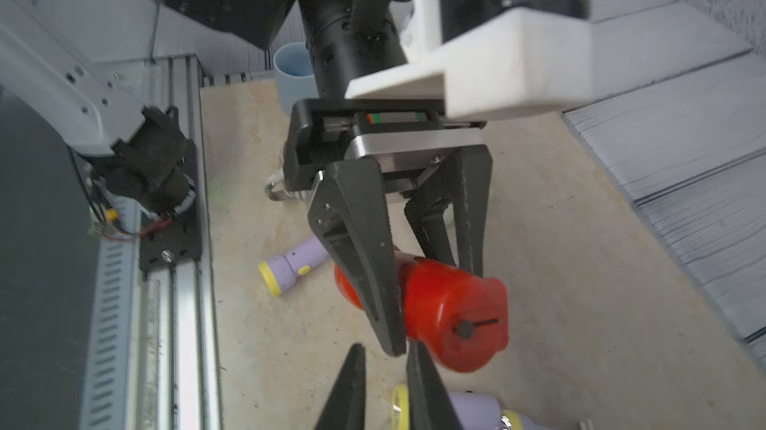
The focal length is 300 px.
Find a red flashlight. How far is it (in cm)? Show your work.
Pixel: (454, 302)
Edges: (403, 303), (508, 334)
Apparent size = √((508 − 403)² + (334 − 303)²) = 109 px
Real size ≈ 4.3 cm
Depth = focal length × real size / apparent size = 300 × 4.3 / 109 = 11.8 cm
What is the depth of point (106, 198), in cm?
42.9
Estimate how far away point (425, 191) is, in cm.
17.5
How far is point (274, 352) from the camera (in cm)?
37.1
